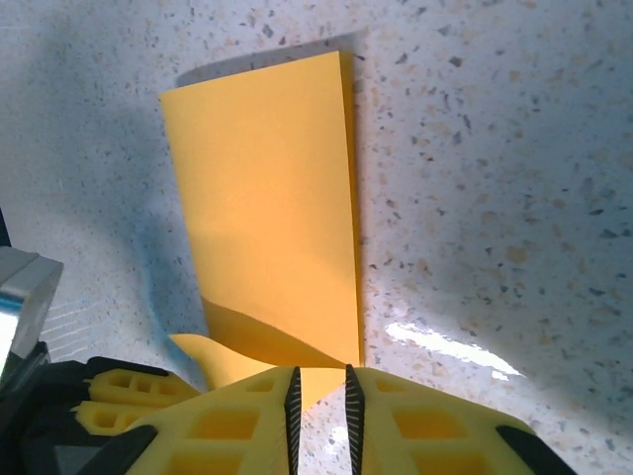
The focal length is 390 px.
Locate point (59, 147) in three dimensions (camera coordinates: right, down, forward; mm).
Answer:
(-201, -73, 299)

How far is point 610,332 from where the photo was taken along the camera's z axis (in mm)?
78

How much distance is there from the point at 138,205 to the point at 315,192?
0.467 ft

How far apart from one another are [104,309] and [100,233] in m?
0.07

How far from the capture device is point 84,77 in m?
0.23

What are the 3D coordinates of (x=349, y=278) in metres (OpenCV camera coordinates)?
(0.010, 0.012, 0.121)

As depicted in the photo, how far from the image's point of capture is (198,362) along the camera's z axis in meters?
0.21

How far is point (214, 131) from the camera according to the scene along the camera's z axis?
0.476ft

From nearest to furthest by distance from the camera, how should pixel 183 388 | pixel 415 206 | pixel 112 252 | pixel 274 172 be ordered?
pixel 415 206 < pixel 274 172 < pixel 183 388 < pixel 112 252

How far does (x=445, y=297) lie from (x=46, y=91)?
0.33 meters

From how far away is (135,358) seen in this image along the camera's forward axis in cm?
29.3

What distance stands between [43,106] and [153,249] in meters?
0.19

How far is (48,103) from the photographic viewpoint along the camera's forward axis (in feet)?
0.96

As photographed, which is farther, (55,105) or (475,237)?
(55,105)

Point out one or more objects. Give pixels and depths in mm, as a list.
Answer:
- sheet (267, 198): 136 mm

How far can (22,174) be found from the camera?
1.348ft

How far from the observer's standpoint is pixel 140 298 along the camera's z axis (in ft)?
0.83

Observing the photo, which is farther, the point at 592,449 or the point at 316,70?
the point at 316,70
